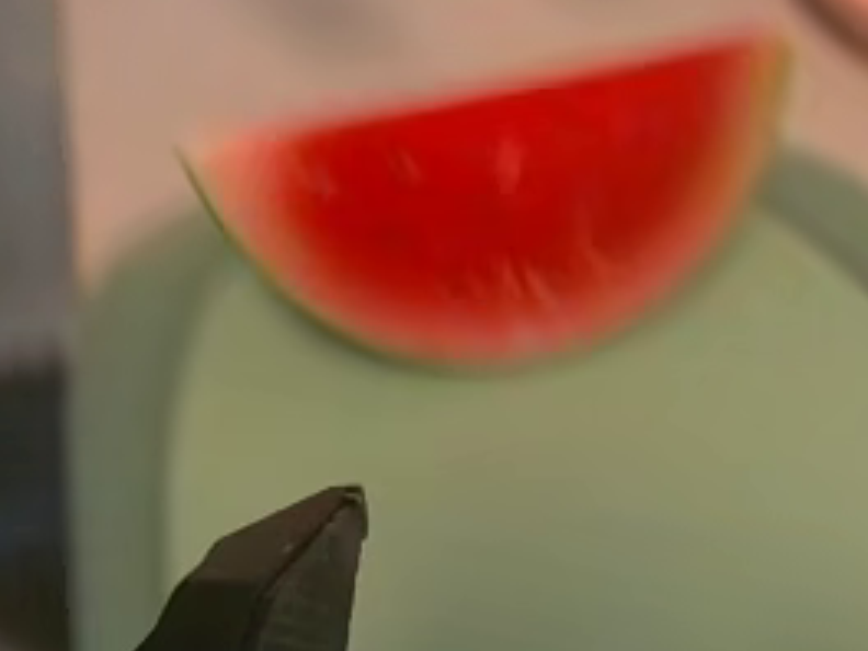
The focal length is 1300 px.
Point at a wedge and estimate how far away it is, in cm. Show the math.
Pixel: (501, 195)
Edge pixels: (265, 272), (758, 170)
Apparent span = sqrt((758 - 265)**2 + (272 - 170)**2) = 503 px
True span ~ 11.3 cm
Distance = focal length * true span / apparent span = 1300 * 11.3 / 503 = 29.2 cm
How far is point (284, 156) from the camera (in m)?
0.269
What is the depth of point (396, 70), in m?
0.371
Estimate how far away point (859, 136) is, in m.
0.361
